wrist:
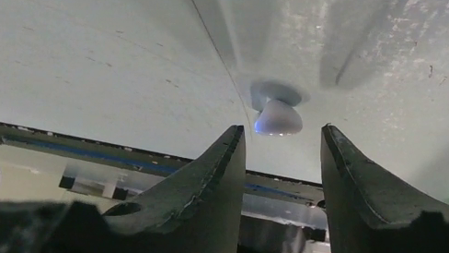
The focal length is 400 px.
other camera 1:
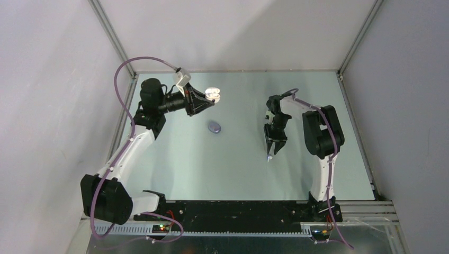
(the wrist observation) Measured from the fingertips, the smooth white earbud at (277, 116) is 0.007 m away.
